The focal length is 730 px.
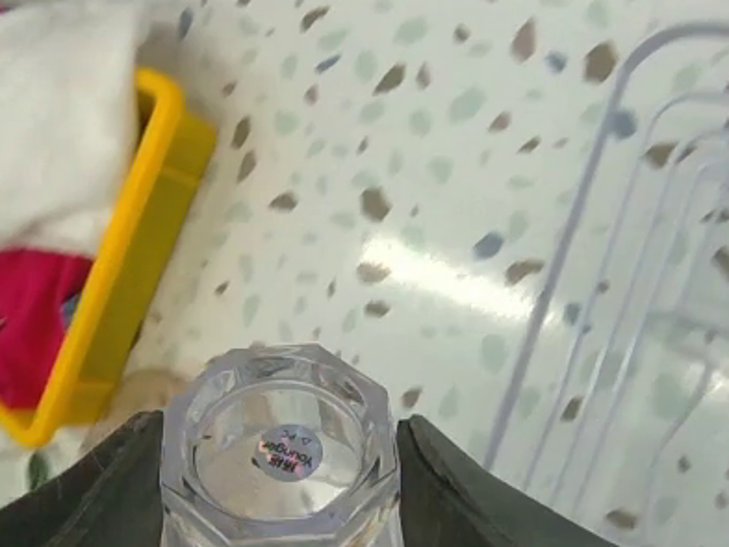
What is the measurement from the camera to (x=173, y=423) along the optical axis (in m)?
0.140

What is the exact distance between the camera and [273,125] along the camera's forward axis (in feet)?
1.508

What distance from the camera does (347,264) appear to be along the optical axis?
16.40 inches

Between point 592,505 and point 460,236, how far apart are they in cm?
14.5

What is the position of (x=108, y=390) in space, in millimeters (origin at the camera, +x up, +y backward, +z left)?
(-78, -475, 173)

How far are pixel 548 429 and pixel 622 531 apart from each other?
55 millimetres

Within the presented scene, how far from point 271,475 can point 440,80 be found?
30.9 centimetres

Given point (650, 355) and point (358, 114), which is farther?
point (358, 114)

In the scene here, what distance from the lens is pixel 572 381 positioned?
0.347 metres

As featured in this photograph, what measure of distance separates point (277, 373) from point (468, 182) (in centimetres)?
26.1

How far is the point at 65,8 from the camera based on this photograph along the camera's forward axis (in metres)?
0.489

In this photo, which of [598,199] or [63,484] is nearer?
[63,484]

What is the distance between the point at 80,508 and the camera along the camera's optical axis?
0.090 m

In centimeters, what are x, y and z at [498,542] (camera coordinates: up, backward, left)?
(-3.1, -8.3, -1.5)

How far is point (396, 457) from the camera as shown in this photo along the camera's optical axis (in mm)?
135

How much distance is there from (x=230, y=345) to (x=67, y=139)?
157 mm

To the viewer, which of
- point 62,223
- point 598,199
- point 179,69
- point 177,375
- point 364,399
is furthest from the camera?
point 179,69

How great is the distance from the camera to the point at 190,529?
0.131 m

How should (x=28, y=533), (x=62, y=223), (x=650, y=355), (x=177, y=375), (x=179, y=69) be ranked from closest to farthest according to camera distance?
(x=28, y=533)
(x=650, y=355)
(x=62, y=223)
(x=177, y=375)
(x=179, y=69)

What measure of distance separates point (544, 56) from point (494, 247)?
3.82 inches

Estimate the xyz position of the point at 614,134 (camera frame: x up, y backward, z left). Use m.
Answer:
(0.064, -0.358, -0.115)

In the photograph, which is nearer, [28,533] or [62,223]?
[28,533]

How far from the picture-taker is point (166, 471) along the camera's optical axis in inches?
4.89
